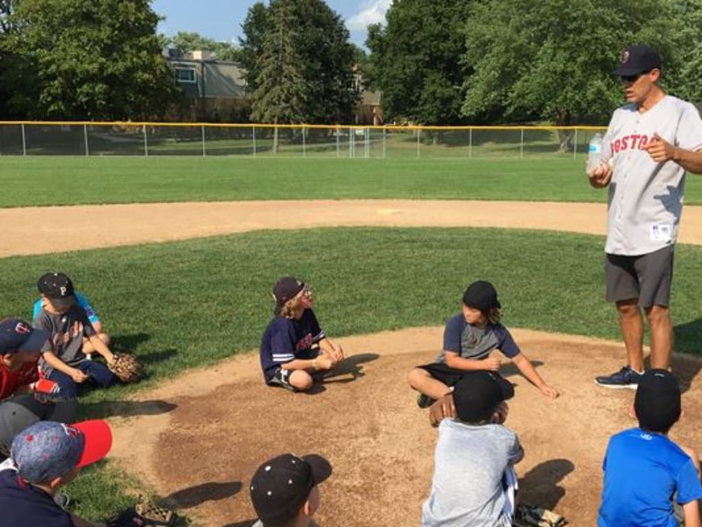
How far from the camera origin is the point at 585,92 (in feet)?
142

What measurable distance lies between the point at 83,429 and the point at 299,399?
2484 millimetres

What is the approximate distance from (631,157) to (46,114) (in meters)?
53.5

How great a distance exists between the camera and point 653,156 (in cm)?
449

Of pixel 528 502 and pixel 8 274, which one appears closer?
pixel 528 502

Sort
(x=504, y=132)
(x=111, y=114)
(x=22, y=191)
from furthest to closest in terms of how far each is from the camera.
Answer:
1. (x=111, y=114)
2. (x=504, y=132)
3. (x=22, y=191)

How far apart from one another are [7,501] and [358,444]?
2358 mm

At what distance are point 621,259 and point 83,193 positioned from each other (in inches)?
692

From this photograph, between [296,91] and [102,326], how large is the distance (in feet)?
166

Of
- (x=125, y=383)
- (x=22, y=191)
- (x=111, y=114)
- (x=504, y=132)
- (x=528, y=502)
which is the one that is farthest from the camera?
(x=111, y=114)

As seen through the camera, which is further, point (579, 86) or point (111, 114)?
point (111, 114)

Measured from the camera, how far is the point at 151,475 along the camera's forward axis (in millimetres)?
4405

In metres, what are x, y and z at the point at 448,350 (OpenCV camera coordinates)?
(0.69, 0.62, 5.10)

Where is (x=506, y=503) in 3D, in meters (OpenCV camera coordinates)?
(0.68, 1.05, 3.12)

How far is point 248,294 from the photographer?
8.72 m

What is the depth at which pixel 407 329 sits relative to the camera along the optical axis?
7384mm

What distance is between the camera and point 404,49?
63.0 meters

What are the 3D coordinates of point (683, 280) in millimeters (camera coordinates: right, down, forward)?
(4264, 224, 8978)

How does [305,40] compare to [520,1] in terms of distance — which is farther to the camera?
[305,40]

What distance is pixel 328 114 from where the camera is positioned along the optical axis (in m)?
65.9

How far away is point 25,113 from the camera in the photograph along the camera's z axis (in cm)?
5219

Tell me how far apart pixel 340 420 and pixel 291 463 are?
2526 mm

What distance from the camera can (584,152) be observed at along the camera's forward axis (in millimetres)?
38130
